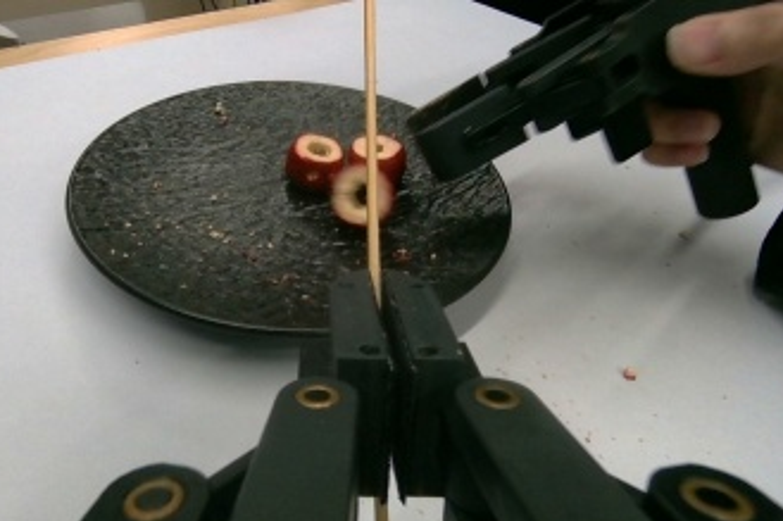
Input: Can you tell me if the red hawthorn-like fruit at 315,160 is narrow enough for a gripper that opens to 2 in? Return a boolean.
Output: True
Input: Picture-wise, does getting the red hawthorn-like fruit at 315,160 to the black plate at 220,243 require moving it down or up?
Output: Down
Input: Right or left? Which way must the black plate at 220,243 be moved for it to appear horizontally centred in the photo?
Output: Right
